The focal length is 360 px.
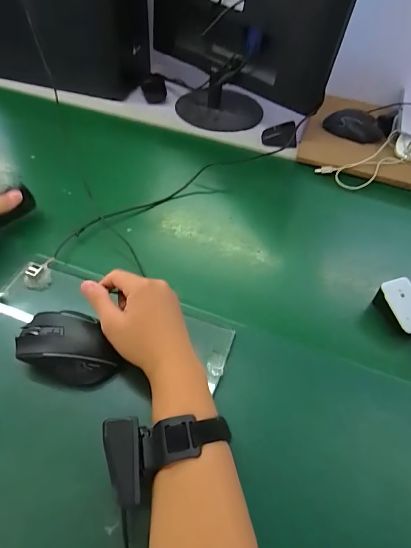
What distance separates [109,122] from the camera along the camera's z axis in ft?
2.522

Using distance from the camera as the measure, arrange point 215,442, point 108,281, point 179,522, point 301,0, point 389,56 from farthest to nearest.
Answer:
point 389,56
point 301,0
point 108,281
point 215,442
point 179,522

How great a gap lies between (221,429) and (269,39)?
634mm

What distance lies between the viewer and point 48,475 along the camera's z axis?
352 millimetres

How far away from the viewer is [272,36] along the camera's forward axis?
0.618 m

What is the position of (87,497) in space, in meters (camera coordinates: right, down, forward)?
(-0.114, 0.216, 0.345)

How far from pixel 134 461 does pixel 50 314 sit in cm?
19.1

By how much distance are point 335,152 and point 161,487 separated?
631mm

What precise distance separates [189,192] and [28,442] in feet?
1.399

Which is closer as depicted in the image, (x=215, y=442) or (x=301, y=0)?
(x=215, y=442)

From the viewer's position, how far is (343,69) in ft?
2.620

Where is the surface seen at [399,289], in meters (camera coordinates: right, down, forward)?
(0.248, 0.020, 0.455)

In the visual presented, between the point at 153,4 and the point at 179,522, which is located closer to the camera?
the point at 179,522

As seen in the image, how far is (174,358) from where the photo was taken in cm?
35.9

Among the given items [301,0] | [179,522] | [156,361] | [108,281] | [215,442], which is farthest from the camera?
[301,0]

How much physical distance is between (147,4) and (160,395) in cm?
82.5

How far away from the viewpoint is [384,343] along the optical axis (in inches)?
18.59

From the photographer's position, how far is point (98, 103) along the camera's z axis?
0.805 metres

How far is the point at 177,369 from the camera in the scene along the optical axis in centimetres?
35.6

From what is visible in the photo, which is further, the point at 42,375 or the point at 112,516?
the point at 42,375

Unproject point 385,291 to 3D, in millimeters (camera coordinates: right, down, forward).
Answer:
(227, 22, 449)

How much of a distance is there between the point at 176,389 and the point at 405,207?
516mm

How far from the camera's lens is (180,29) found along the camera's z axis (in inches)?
28.56
